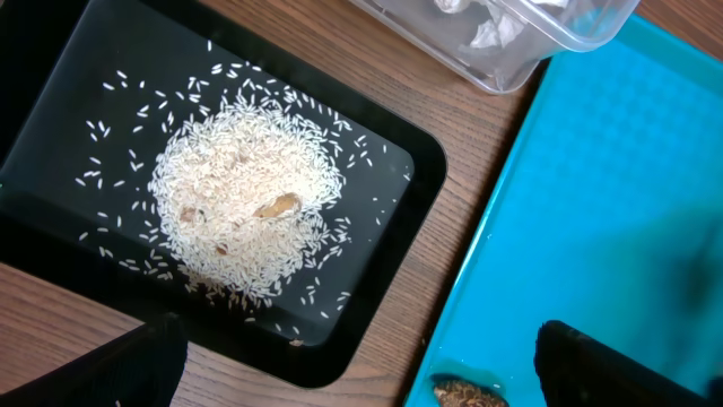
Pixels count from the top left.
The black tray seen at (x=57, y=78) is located twenty-seven centimetres from the end effector's fingertips.
